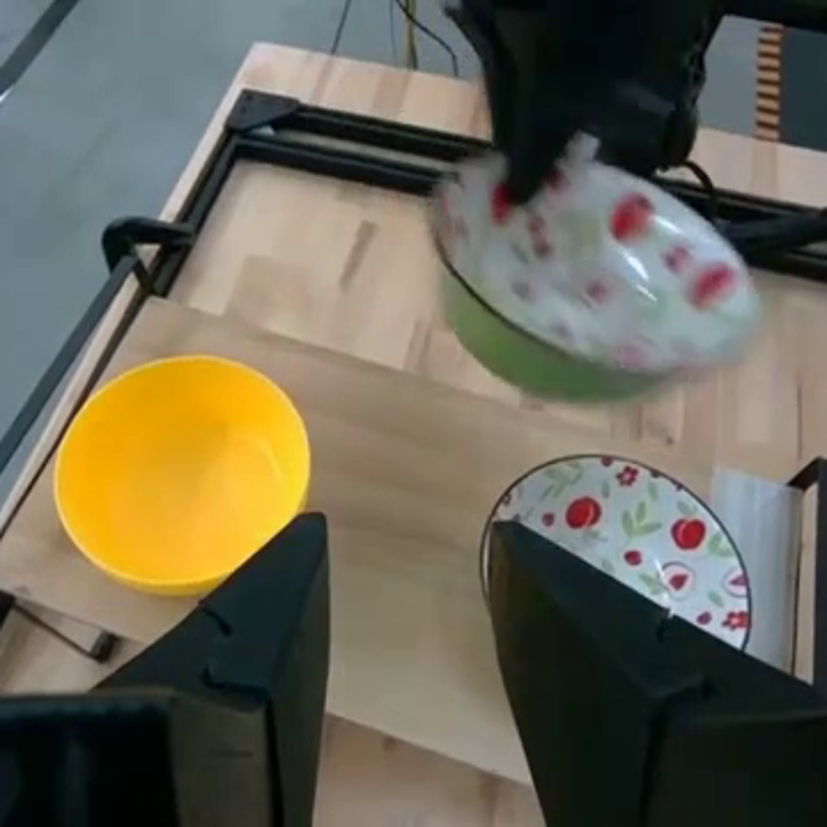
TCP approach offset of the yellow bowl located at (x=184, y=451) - 29.3 cm
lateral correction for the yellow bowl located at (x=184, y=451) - Left
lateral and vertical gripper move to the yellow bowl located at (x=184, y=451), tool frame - 10.5 cm to the left, 10.4 cm down
